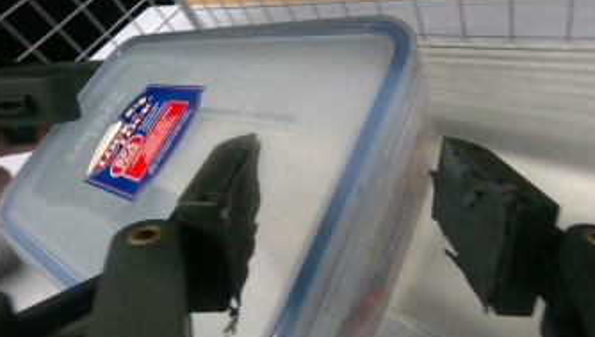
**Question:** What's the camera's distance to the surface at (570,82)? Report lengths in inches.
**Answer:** 7 in

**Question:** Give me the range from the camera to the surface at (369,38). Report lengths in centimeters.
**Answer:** 13 cm

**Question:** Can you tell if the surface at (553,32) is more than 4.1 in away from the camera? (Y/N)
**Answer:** Y

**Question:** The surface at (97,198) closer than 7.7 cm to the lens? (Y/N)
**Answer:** N

